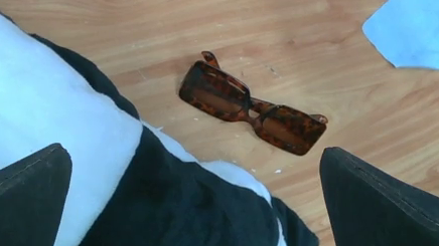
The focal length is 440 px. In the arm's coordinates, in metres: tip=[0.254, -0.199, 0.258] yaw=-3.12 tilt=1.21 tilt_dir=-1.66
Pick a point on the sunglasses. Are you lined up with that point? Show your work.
Sunglasses: at (252, 116)
Where the gripper would land if lowered vertically: (147, 183)
Gap right in the picture ≈ 0.123 m
Gap up in the picture ≈ 0.089 m
Picture right, in the arm's axes = (cos(yaw), sin(yaw)) = (cos(-3.12), sin(-3.12)) = (-1.000, -0.022)
Picture up, in the arm's axes = (-sin(yaw), cos(yaw)) = (0.022, -1.000)
Move = gap right × picture right + gap up × picture up = 0.123 × (-1.000, -0.022) + 0.089 × (0.022, -1.000) = (-0.121, -0.092) m
Goal = tip + move = (0.254, -0.199) + (-0.121, -0.092) = (0.133, -0.291) m
Length of the move = √((-0.121)² + (-0.092)²) = 0.152 m
Lined up (within 0.02 m)? 0.152 ≥ 0.02, so no
